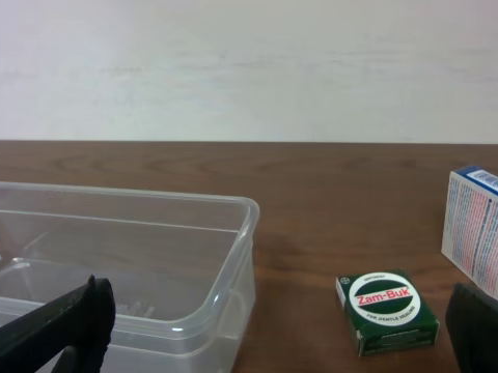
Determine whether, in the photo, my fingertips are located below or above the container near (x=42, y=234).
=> The fingertips appear below the container near (x=42, y=234) in the photo.
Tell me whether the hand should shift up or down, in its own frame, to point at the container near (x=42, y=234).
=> Move the gripper down.
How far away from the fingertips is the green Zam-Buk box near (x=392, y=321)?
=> Roughly 19.5 cm.
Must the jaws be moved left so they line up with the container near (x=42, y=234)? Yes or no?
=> Yes
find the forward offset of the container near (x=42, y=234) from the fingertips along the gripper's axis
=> Estimated 21.8 cm.
